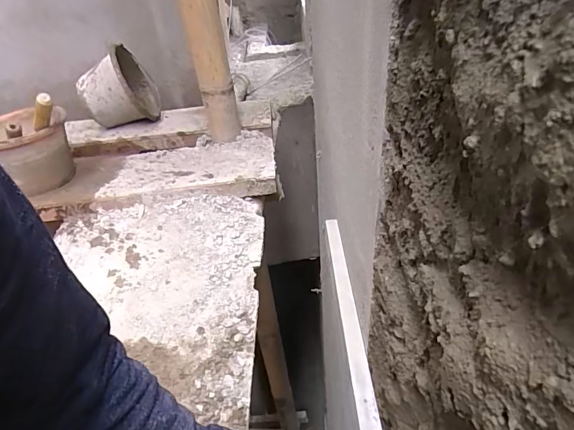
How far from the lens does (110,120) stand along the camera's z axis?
1.147 m

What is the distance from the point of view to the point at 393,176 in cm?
36.6

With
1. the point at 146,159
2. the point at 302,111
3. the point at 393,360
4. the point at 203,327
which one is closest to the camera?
the point at 393,360

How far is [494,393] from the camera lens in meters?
0.190

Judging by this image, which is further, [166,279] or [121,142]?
[121,142]

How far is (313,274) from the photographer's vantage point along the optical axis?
2171 mm

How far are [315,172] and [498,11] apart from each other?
1612 mm

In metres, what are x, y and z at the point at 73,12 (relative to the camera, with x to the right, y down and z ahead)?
(-0.736, -0.696, 1.377)

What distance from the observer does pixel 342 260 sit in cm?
85.1

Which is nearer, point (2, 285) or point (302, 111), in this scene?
point (2, 285)

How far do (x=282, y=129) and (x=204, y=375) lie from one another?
1290 millimetres

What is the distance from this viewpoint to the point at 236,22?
2.602m

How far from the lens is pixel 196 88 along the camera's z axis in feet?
4.991

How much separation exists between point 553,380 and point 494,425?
0.058 m

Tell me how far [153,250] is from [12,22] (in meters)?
1.167

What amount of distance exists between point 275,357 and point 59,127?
1176mm

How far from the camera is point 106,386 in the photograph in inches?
12.98

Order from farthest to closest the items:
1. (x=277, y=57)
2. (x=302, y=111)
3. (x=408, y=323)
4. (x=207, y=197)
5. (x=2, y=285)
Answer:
(x=277, y=57) > (x=302, y=111) > (x=207, y=197) > (x=408, y=323) > (x=2, y=285)

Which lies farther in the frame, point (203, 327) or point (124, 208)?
point (124, 208)

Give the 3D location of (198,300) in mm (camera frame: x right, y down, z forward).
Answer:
(-155, 150, 710)

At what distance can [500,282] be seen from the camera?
0.647 feet

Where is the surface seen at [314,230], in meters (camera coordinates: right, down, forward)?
(0.132, 0.076, 1.991)

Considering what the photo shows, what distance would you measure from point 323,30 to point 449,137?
130.6cm
